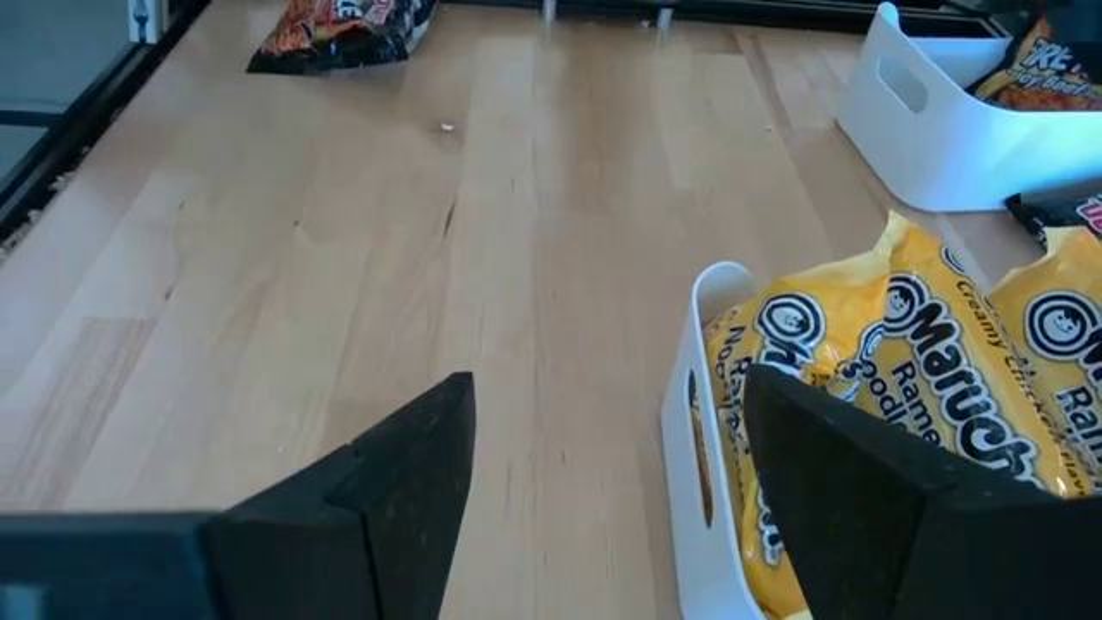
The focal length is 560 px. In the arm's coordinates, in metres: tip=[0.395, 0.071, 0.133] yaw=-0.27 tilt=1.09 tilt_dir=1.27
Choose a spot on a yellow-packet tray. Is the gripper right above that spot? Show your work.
Yellow-packet tray: at (715, 347)
Going straight down, the gripper lands at: (556, 602)
Gap right in the picture ≈ 0.050 m
Gap up in the picture ≈ 0.062 m
Picture right, in the arm's axes = (cos(yaw), sin(yaw)) = (cos(-0.27), sin(-0.27)) = (0.964, -0.267)
Picture up, in the arm's axes = (-sin(yaw), cos(yaw)) = (0.267, 0.964)
Move = gap right × picture right + gap up × picture up = 0.050 × (0.964, -0.267) + 0.062 × (0.267, 0.964) = (0.065, 0.046) m
Goal = tip + move = (0.395, 0.071) + (0.065, 0.046) = (0.460, 0.117) m
Length of the move = √(0.065² + 0.046²) = 0.080 m
Lined up (within 0.02 m)? 0.080 ≥ 0.02, so no
